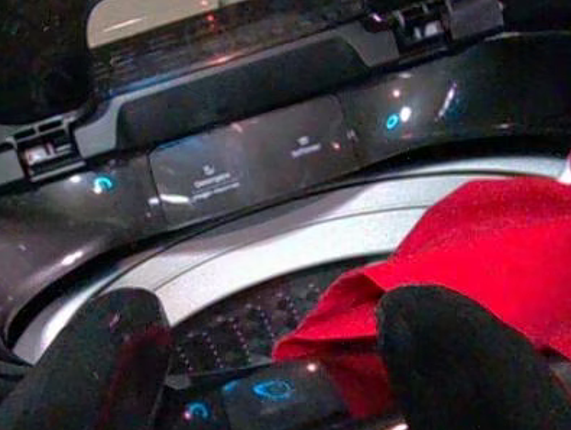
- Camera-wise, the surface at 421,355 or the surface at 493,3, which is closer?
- the surface at 421,355
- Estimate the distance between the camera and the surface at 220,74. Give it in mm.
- roughly 523 mm
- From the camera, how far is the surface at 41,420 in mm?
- roughly 64 mm
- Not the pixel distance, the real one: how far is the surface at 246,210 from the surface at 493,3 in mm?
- roughly 286 mm
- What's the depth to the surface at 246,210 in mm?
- roughly 568 mm
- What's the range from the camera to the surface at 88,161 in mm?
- roughly 503 mm
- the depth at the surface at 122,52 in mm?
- roughly 515 mm
